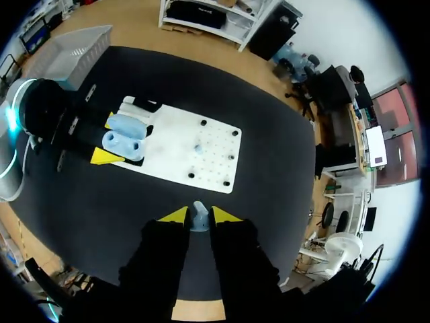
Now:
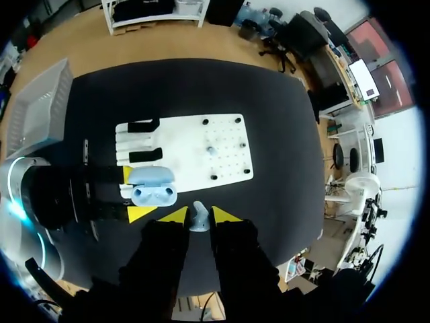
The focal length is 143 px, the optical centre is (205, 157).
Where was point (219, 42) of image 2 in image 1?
[252, 71]
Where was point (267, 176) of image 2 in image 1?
[246, 199]
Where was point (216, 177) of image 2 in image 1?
[193, 176]
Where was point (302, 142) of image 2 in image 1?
[293, 181]
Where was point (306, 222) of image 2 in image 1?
[273, 263]
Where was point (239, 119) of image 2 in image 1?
[236, 133]
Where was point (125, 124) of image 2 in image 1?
[133, 98]
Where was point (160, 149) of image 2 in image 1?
[151, 126]
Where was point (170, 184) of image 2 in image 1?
[140, 141]
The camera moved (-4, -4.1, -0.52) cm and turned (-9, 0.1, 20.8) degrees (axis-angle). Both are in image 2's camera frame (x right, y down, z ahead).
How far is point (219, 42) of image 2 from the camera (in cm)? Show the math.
Same point in image 1: (252, 71)
Lens distortion: too large to triangulate
Depth ≈ 124.8 cm
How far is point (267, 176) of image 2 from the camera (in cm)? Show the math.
Same point in image 1: (246, 199)
Lens distortion: too large to triangulate
Depth ≈ 34.0 cm
